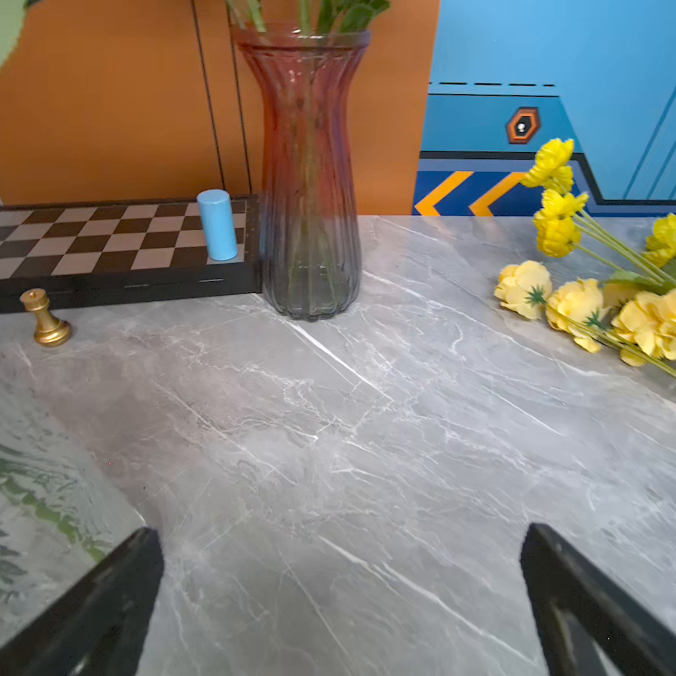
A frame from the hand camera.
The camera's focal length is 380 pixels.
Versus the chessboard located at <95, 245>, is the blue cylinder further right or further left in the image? Right
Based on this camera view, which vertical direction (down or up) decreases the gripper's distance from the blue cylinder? Up
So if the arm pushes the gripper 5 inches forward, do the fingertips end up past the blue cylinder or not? No
